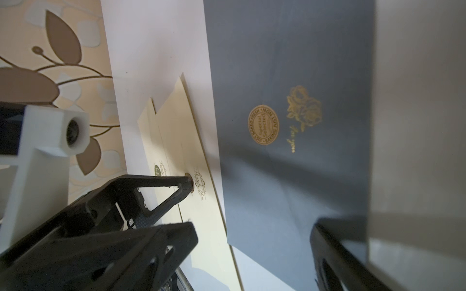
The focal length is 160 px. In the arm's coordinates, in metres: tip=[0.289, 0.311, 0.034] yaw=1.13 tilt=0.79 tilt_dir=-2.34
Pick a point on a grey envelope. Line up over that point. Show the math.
Grey envelope: pixel (290, 63)
Going straight down, the gripper lands at: (270, 208)
Offset right in the image ≈ 0.009 m
Offset up in the image ≈ 0.092 m
Image right, in the arm's axes = (cos(yaw), sin(yaw)) = (cos(1.13), sin(1.13)) = (0.427, 0.904)
Image up, in the arm's axes = (-sin(yaw), cos(yaw)) = (-0.904, 0.427)
Move = offset right * image right + offset up * image up = 0.009 * (0.427, 0.904) + 0.092 * (-0.904, 0.427) = (-0.079, 0.047) m
Goal = tip + move = (0.289, 0.311) + (-0.079, 0.047) = (0.210, 0.358) m
Distance to move = sqrt((-0.079)^2 + 0.047^2) = 0.092 m
Lined up to begin with (within 0.02 m)? 0.092 >= 0.02, so no
